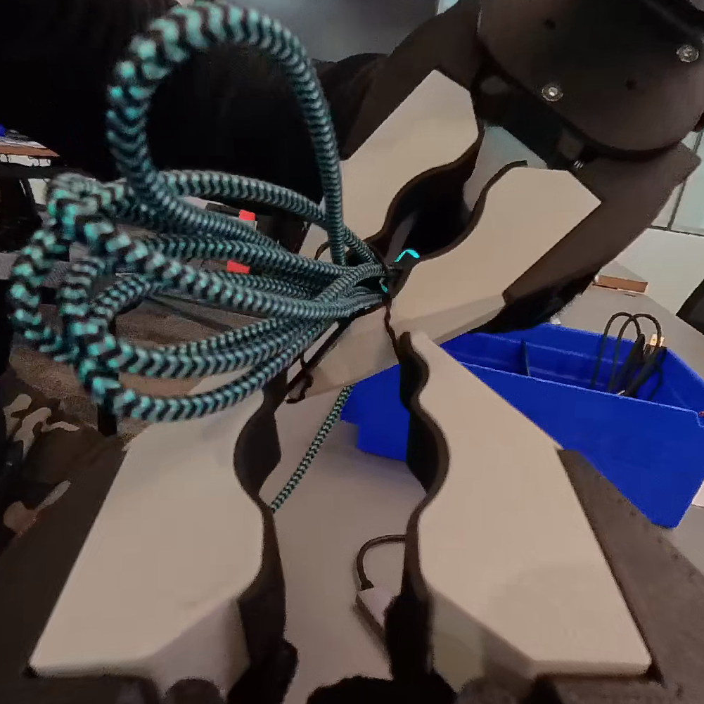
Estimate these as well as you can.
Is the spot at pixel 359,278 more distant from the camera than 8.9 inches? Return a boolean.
False
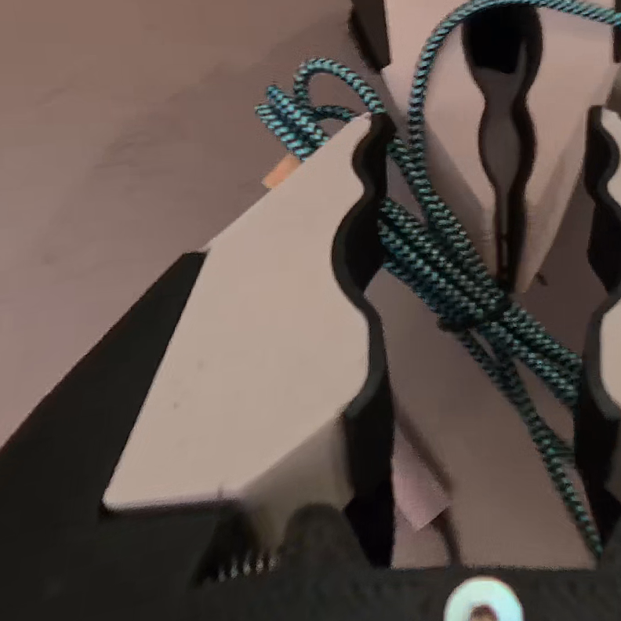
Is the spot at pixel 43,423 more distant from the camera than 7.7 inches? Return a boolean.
False
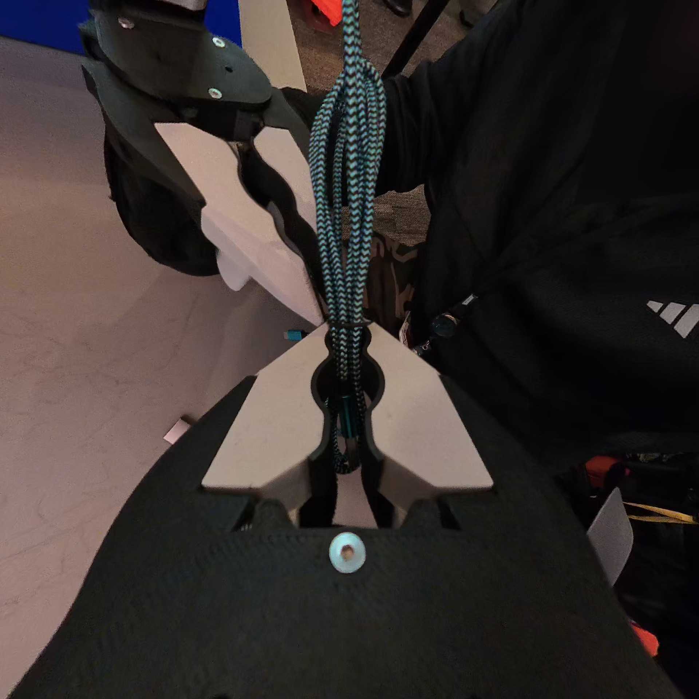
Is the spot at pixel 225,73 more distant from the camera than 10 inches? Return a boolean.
False
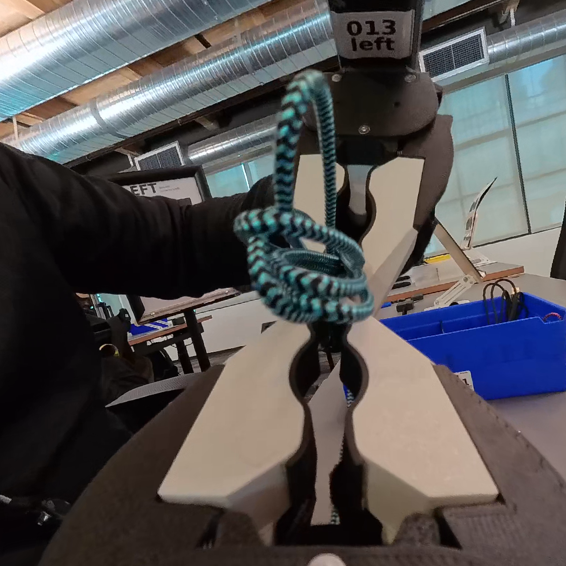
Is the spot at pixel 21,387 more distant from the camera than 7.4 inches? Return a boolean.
True
